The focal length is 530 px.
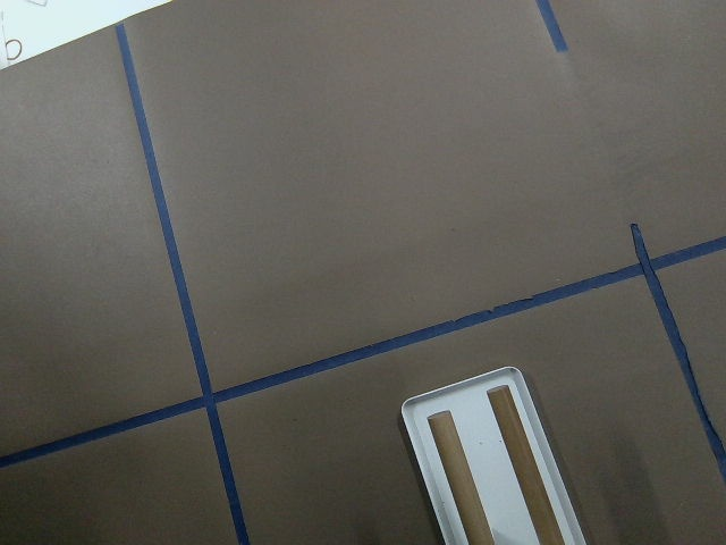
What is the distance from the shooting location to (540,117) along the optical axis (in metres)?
0.47

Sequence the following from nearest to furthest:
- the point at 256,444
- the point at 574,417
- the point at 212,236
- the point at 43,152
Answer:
the point at 574,417 → the point at 256,444 → the point at 212,236 → the point at 43,152

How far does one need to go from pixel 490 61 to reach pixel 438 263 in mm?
194

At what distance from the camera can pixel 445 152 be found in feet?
1.58

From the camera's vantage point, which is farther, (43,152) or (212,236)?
(43,152)

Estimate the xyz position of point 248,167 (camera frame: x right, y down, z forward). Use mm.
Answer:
(-110, -104, 508)

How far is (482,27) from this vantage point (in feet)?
1.61

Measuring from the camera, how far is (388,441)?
456 millimetres

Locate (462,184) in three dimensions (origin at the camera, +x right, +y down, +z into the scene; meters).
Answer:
(0.089, -0.082, 0.475)

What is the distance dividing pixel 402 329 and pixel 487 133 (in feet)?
0.63

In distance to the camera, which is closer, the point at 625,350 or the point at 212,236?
the point at 625,350

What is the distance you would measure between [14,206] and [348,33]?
15.08 inches

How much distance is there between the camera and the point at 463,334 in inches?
18.02

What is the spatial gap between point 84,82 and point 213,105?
14.8 centimetres

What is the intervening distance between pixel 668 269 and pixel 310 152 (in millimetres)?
331

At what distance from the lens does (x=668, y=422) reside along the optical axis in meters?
0.42

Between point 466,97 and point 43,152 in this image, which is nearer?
point 466,97

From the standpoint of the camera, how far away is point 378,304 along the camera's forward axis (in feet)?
1.55

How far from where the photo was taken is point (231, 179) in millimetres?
509

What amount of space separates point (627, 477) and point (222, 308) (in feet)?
1.23

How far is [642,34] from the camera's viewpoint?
46.8cm

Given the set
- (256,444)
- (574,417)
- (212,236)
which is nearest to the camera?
(574,417)

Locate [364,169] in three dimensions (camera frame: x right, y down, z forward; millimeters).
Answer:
(1, -98, 491)
